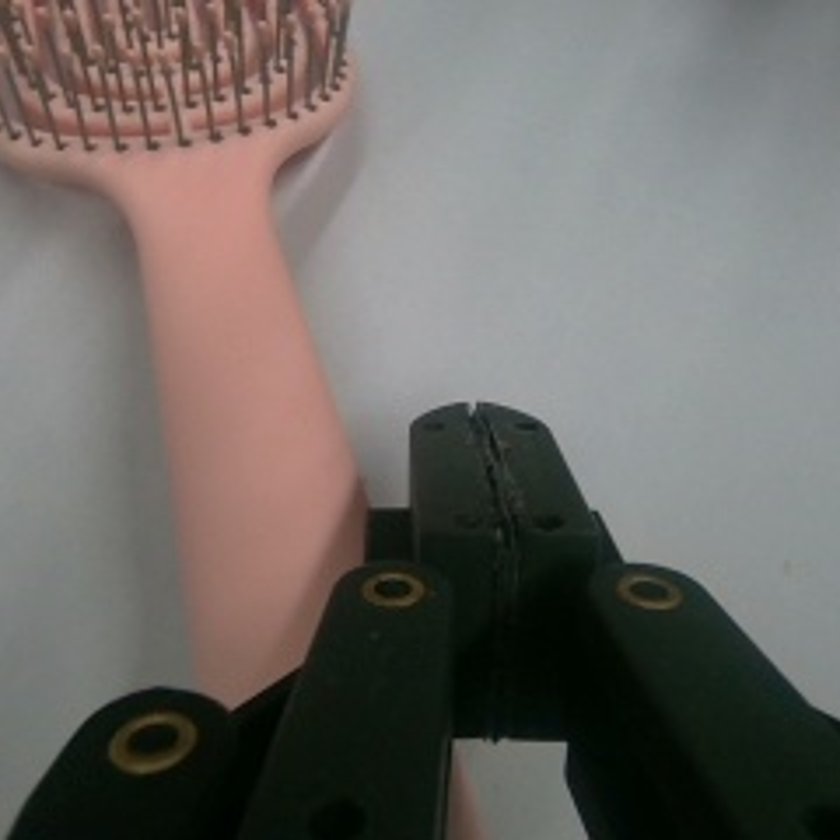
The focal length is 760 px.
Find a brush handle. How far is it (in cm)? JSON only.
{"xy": [264, 477], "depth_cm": 8.5}
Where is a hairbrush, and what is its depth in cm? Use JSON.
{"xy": [145, 99], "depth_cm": 12.5}
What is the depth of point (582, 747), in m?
0.07
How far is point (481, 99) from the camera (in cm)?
16.0
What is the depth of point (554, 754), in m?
0.10
